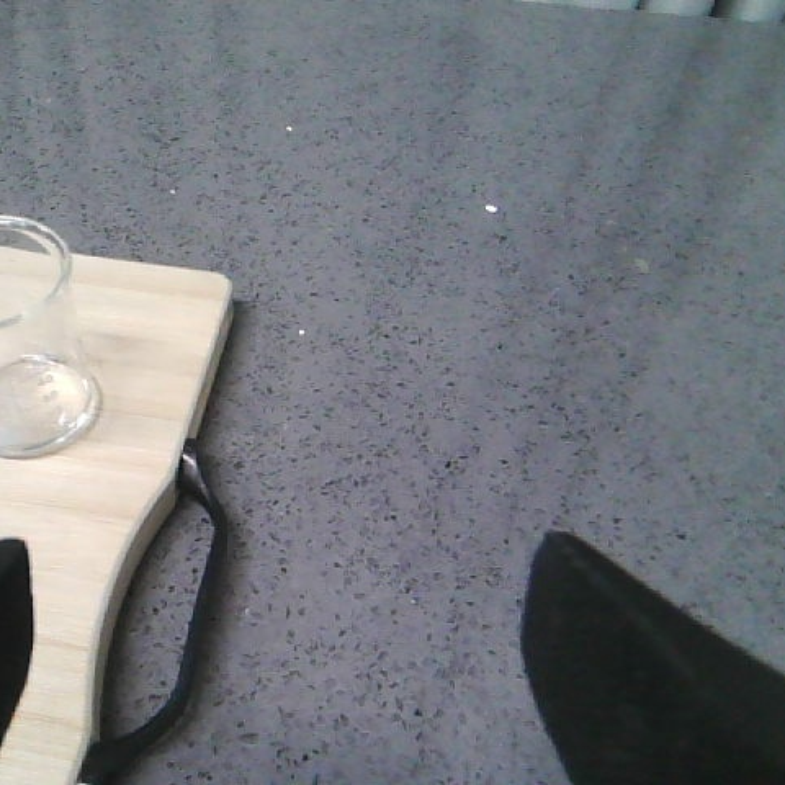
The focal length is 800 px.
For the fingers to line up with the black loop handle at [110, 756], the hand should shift 44 mm to the left.
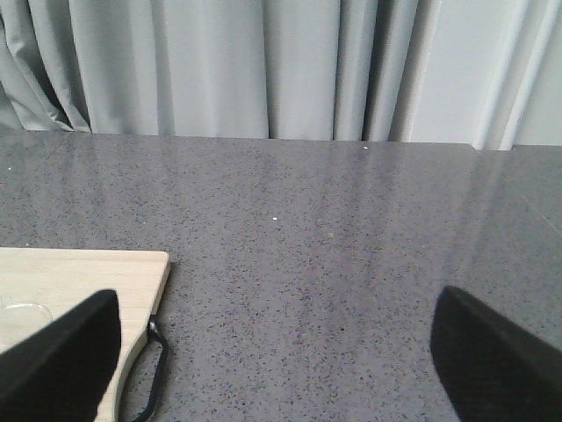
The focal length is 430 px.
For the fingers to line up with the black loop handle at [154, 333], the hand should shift 103 mm to the left.
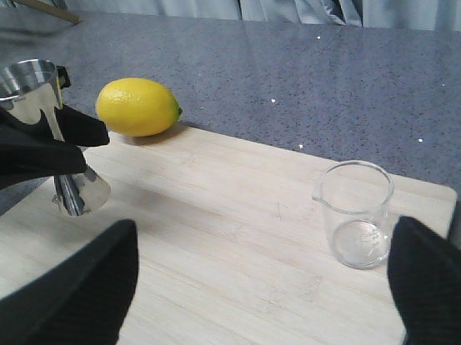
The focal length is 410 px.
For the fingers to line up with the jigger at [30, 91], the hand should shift 148 mm to the left.
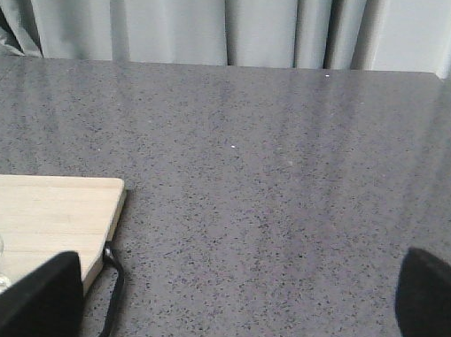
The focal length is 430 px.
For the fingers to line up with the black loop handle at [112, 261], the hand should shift 106 mm to the left.
